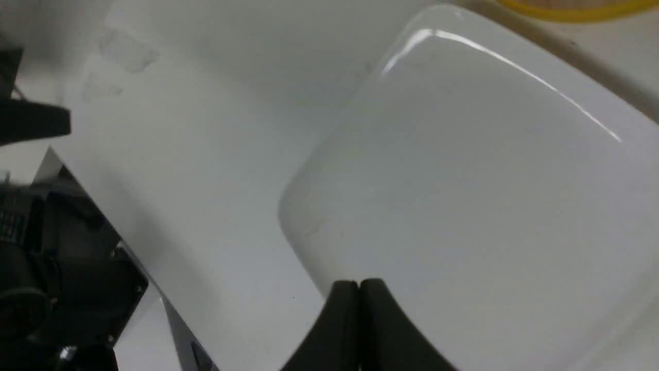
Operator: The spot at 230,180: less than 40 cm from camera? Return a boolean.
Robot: false
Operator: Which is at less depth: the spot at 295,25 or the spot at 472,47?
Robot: the spot at 472,47
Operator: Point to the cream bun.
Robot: not found
